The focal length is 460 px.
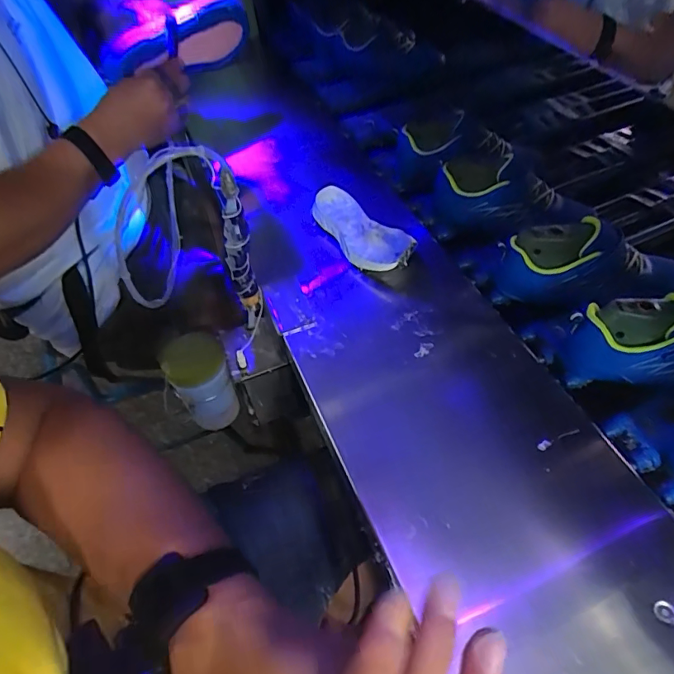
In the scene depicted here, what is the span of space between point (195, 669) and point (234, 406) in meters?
0.421

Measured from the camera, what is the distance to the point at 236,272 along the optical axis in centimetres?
50.1

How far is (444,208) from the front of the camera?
64.8 centimetres

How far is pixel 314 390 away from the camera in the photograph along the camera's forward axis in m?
0.505

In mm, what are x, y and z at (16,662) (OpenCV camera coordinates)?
(-137, 139, 198)

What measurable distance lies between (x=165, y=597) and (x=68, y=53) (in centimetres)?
68.4

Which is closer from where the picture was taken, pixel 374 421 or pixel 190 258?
pixel 374 421

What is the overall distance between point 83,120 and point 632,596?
2.501ft

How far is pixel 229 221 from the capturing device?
44.8 cm

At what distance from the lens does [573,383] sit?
20.29 inches

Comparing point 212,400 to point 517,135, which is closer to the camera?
point 212,400

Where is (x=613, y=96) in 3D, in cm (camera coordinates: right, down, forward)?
(48.4, -42.2, 80.9)

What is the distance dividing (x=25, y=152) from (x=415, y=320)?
0.495 metres

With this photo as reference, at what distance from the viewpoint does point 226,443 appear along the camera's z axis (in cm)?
117.0

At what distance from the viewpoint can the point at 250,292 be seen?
0.551 meters

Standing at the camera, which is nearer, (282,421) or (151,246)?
(151,246)

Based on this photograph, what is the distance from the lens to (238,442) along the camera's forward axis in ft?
3.811

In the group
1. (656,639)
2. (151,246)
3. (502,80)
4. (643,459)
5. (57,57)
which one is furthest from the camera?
(502,80)

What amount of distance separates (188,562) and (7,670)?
3.24 inches

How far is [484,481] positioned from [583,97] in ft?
2.312

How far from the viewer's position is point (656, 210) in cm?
65.1

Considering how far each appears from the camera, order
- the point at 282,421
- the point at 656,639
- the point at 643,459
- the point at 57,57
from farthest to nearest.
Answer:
the point at 282,421 → the point at 57,57 → the point at 643,459 → the point at 656,639

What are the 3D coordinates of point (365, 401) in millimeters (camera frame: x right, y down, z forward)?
(32, 73, 517)
